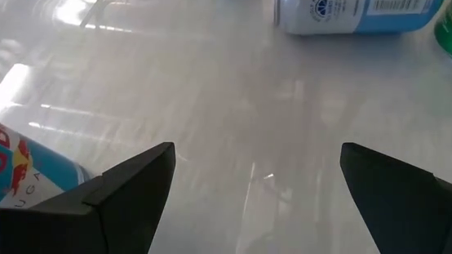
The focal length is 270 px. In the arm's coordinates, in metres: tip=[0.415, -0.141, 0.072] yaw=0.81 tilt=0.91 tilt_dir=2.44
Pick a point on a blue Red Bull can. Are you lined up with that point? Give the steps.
Blue Red Bull can: pixel (15, 167)
Going straight down, the gripper lands at: (262, 199)
Gap right in the image ≈ -0.117 m
Gap up in the image ≈ 0.000 m
Image right, in the arm's axes = (cos(yaw), sin(yaw)) = (cos(0.81), sin(0.81)) = (0.689, 0.724)
Image up, in the arm's axes = (-sin(yaw), cos(yaw)) = (-0.724, 0.689)
Move = gap right × image right + gap up × image up = -0.117 × (0.689, 0.724) + 0.000 × (-0.724, 0.689) = (-0.081, -0.085) m
Goal = tip + move = (0.415, -0.141) + (-0.081, -0.085) = (0.334, -0.226) m
Distance to move = √((-0.081)² + (-0.085)²) = 0.117 m
Lined up (within 0.02 m)? 0.117 ≥ 0.02, so no
